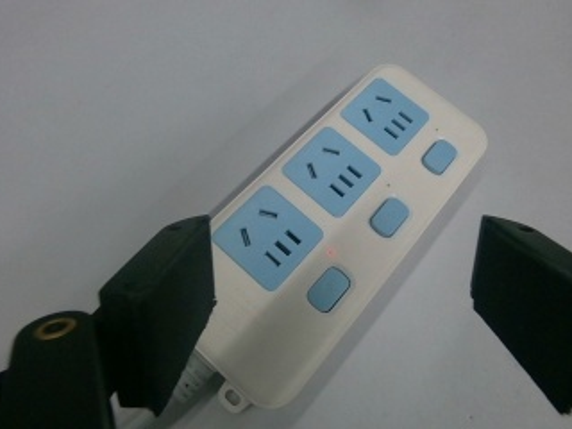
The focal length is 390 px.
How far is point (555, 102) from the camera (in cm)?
24.6
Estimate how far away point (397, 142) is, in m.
0.18
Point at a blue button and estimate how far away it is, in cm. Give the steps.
Position in the image: (329, 292)
Edges: (314, 307), (344, 271)
Size in the image = √((344 − 314)² + (307 − 271)²) = 47 px
Actual size ≈ 1.9 cm
Depth = focal length × actual size / size in the image = 390 × 1.9 / 47 = 15.8 cm
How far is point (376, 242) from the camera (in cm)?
16.6
